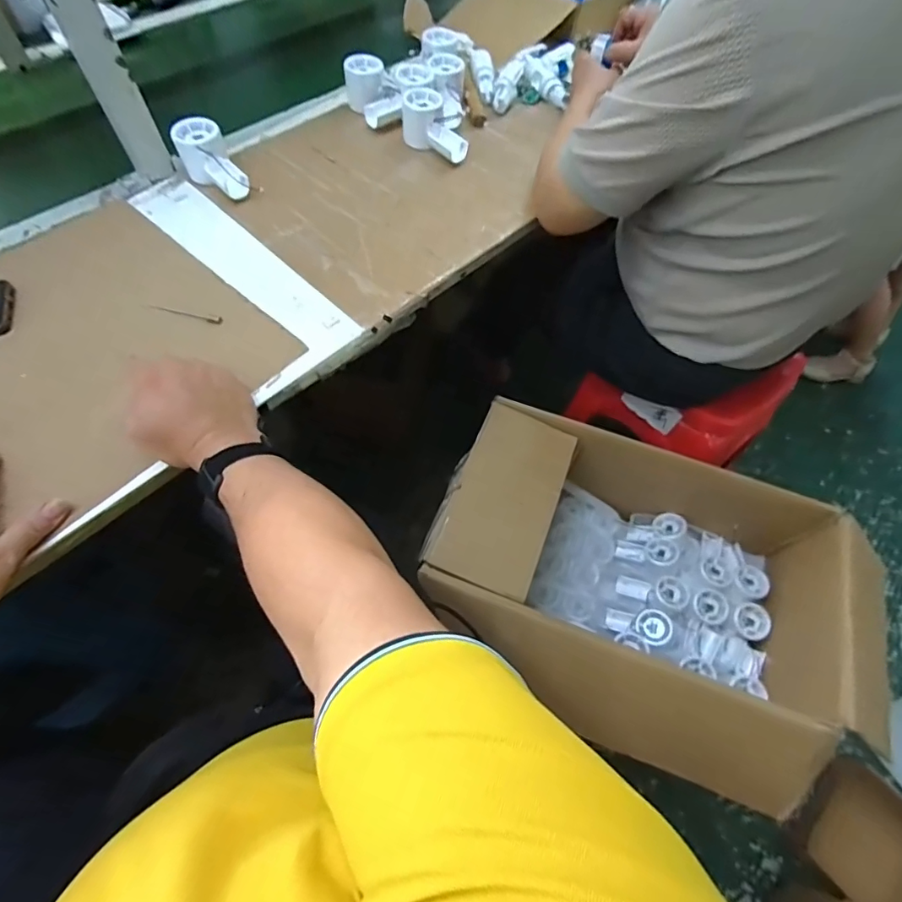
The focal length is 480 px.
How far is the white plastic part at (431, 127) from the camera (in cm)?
70.3
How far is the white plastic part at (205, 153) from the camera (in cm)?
63.8
